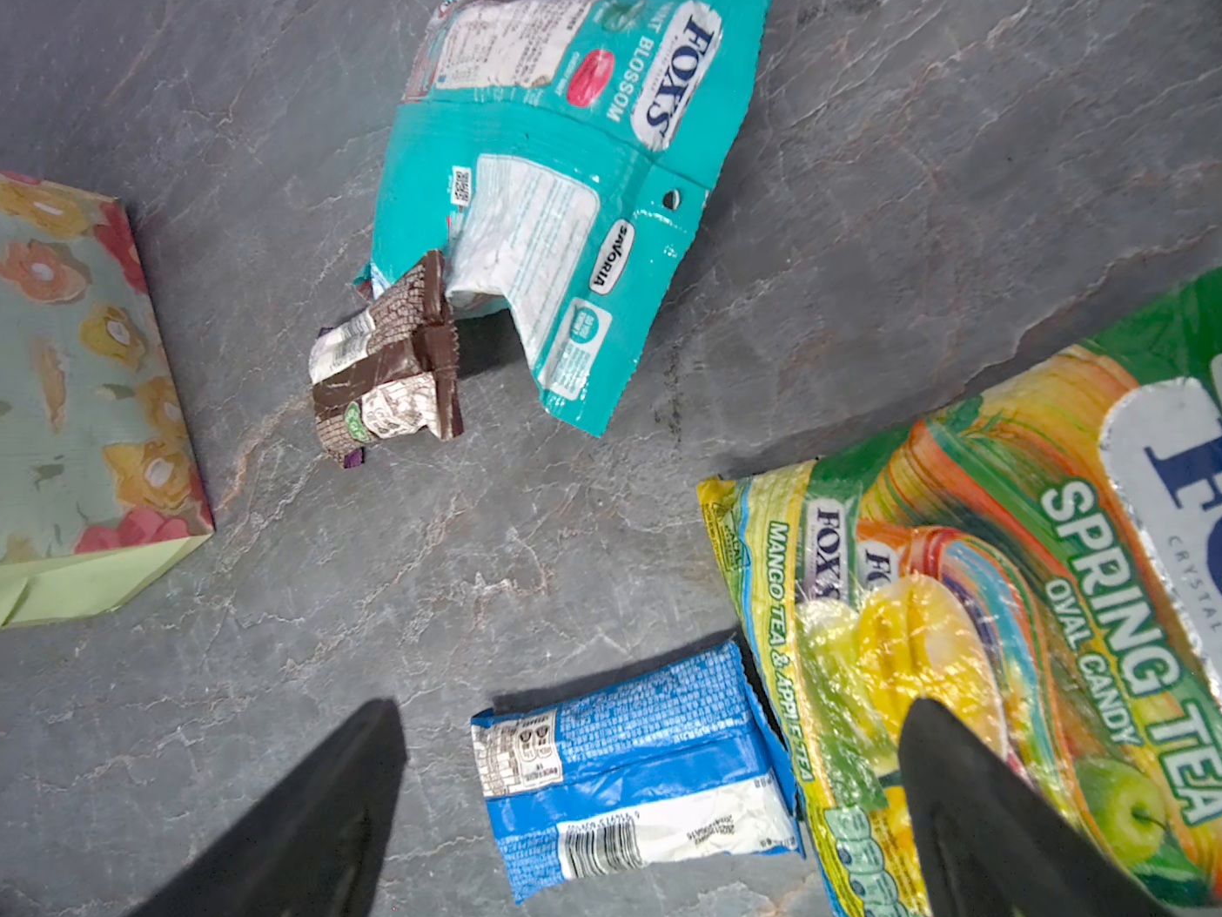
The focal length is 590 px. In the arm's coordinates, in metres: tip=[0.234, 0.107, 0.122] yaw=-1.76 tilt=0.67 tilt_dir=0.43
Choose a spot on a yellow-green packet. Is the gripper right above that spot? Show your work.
Yellow-green packet: pixel (1116, 582)
Where the gripper would land: (761, 601)
Offset right in the picture ≈ 0.082 m
Offset up in the picture ≈ 0.014 m
Picture right, in the arm's axes = (cos(yaw), sin(yaw)) = (cos(-1.76), sin(-1.76)) = (-0.188, -0.982)
Picture up, in the arm's axes = (-sin(yaw), cos(yaw)) = (0.982, -0.188)
Move = offset right × picture right + offset up × picture up = 0.082 × (-0.188, -0.982) + 0.014 × (0.982, -0.188) = (-0.002, -0.083) m
Target = tip + move = (0.234, 0.107) + (-0.002, -0.083) = (0.232, 0.024) m
Distance to move = √((-0.002)² + (-0.083)²) = 0.083 m
Lined up (within 0.02 m)? 0.083 ≥ 0.02, so no
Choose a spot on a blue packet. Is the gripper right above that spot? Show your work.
Blue packet: pixel (628, 787)
Where the gripper would land: (761, 601)
Offset right in the picture ≈ -0.049 m
Offset up in the picture ≈ -0.064 m
Picture right, in the arm's axes = (cos(yaw), sin(yaw)) = (cos(-1.76), sin(-1.76)) = (-0.188, -0.982)
Picture up, in the arm's axes = (-sin(yaw), cos(yaw)) = (0.982, -0.188)
Move = offset right × picture right + offset up × picture up = -0.049 × (-0.188, -0.982) + (-0.064) × (0.982, -0.188) = (-0.054, 0.060) m
Target = tip + move = (0.234, 0.107) + (-0.054, 0.060) = (0.180, 0.167) m
Distance to move = √((-0.054)² + 0.060²) = 0.081 m
Lined up (within 0.02 m)? 0.081 ≥ 0.02, so no
